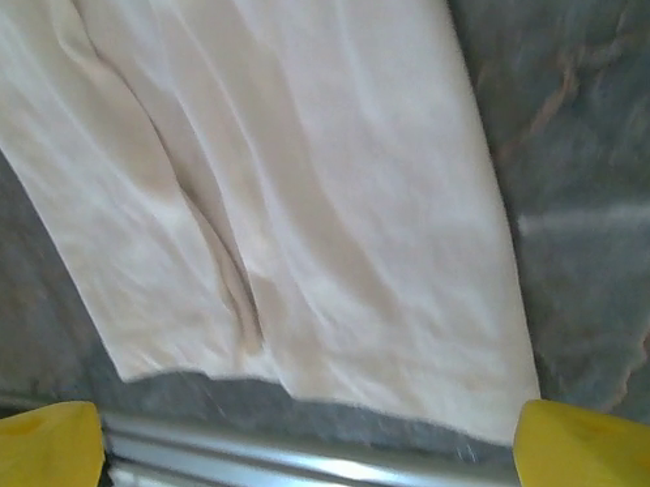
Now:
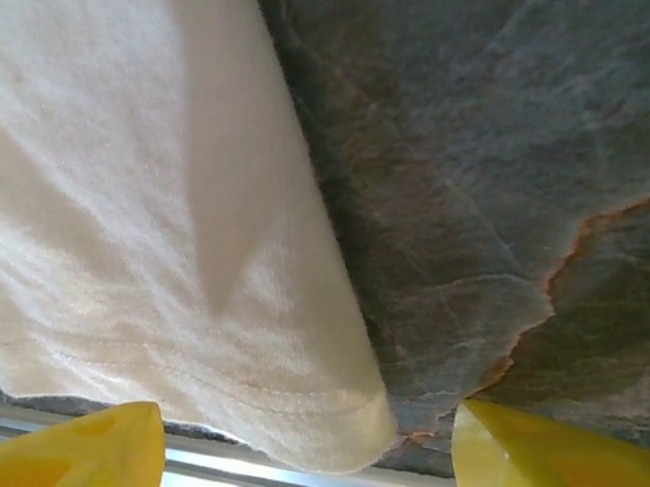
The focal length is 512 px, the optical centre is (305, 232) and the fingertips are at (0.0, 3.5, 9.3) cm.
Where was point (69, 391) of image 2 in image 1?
[335, 395]
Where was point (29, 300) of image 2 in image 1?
[330, 337]
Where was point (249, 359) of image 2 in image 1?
[468, 371]
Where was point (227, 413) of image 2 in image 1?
[446, 407]
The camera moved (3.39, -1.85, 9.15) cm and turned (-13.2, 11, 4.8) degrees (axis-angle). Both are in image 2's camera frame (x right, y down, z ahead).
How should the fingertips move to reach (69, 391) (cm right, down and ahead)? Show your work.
Same point in image 1: (335, 395)
Lens distortion: small
With the camera's turn undone = (335, 395) rotated by (13.2, -11, -4.8) degrees = (245, 273)
Disparity in x = 245 - 69 = 176 px
Pixels from centre = 245 - 305 = -60 px
Depth = (focal length * move right - pixels from centre * move ahead) / disparity = (512 * 3.39 - (-60) * 9.15) / 176 = (1735.68 - (-549)) / 176 = 2284.68 / 176 = 13.0 cm
Right of the camera = (x - centre x) * depth / focal length = (69 - 305) * 13.0 / 512 = -6.0 cm
Down from the camera = (y - centre y) * depth / focal length = (391 - 232) * 13.0 / 512 = 4.0 cm
From the fingertips = (right, down, depth) - fingertips = (-6.0, 4.0, 13.0) - (0.0, 3.5, 9.3) = (-6.0, 0.5, 3.7) cm
Between the fingers? no
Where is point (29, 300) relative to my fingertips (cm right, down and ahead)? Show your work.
Same point in image 1: (330, 337)
Lens distortion: small
With the camera's turn undone = (330, 337) rotated by (13.2, -11, -4.8) degrees = (235, 219)
Disparity in x = 235 - 29 = 206 px
Pixels from centre = 235 - 305 = -70 px
Depth = (focal length * move right - pixels from centre * move ahead) / disparity = (512 * 3.39 - (-70) * 9.15) / 206 = (1735.68 - (-640.5)) / 206 = 2376.18 / 206 = 11.5 cm
Right of the camera = (x - centre x) * depth / focal length = (29 - 305) * 11.5 / 512 = -6.2 cm
Down from the camera = (y - centre y) * depth / focal length = (300 - 232) * 11.5 / 512 = 1.5 cm
From the fingertips = (right, down, depth) - fingertips = (-6.2, 1.5, 11.5) - (0.0, 3.5, 9.3) = (-6.2, -2.0, 2.2) cm
Between the fingers? no
